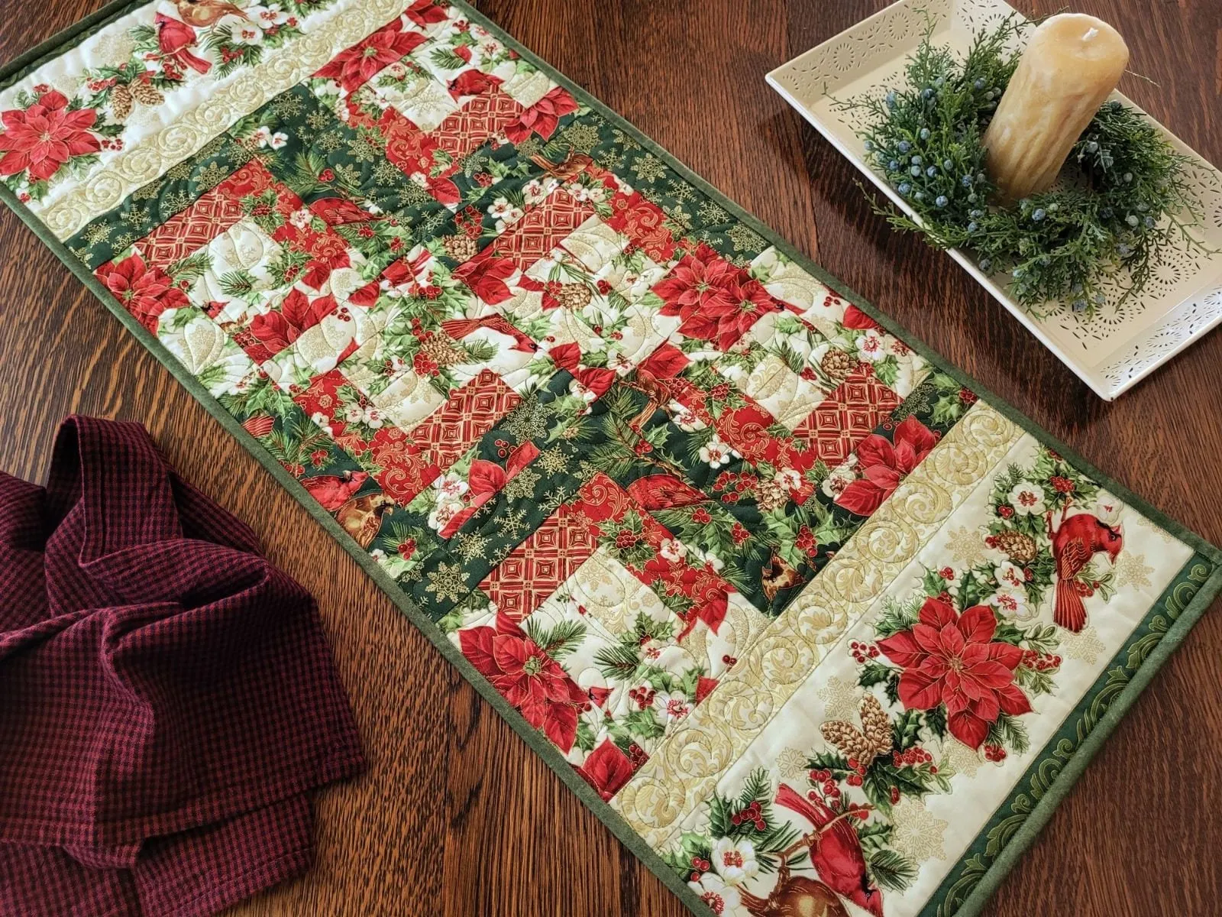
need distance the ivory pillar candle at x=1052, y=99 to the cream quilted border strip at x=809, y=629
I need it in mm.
376 mm
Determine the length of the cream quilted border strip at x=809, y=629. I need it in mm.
355 mm
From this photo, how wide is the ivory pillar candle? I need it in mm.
57 mm
